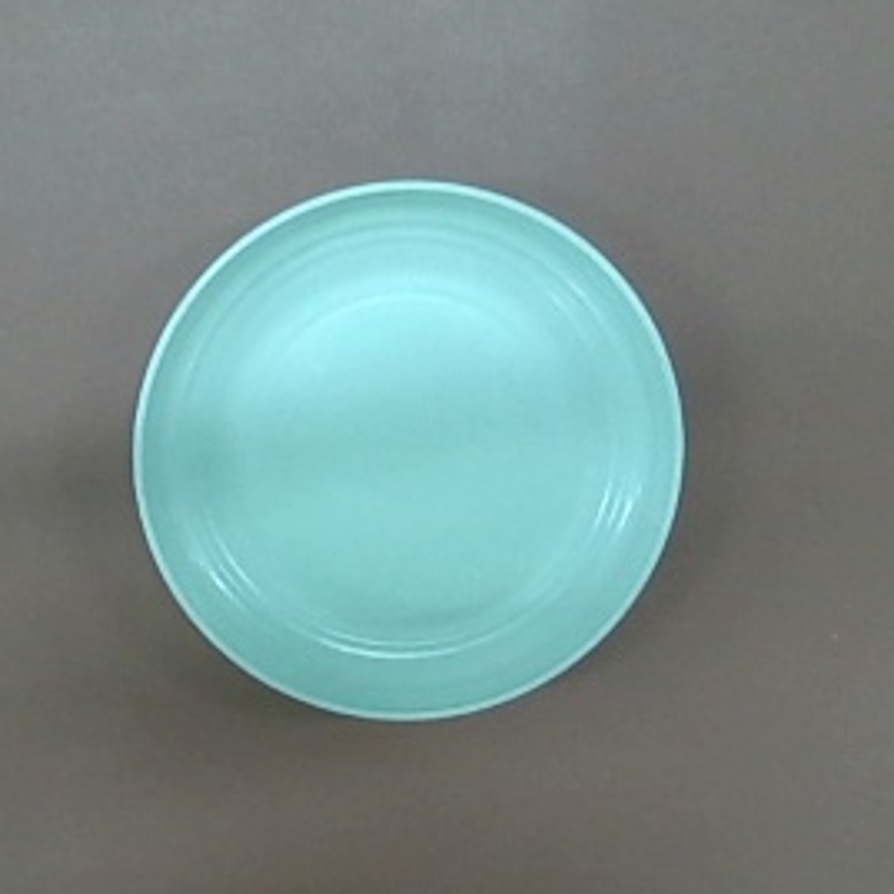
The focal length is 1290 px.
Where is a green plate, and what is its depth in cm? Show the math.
Pixel: (410, 437)
Edges: (137, 451), (682, 451)
Apparent size = 682 − 137 = 545 px
True size ≈ 19.6 cm
Depth = focal length × true size / apparent size = 1290 × 19.6 / 545 = 46.4 cm
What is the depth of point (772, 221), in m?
0.468
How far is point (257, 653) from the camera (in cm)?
48.5
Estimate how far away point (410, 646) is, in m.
0.502
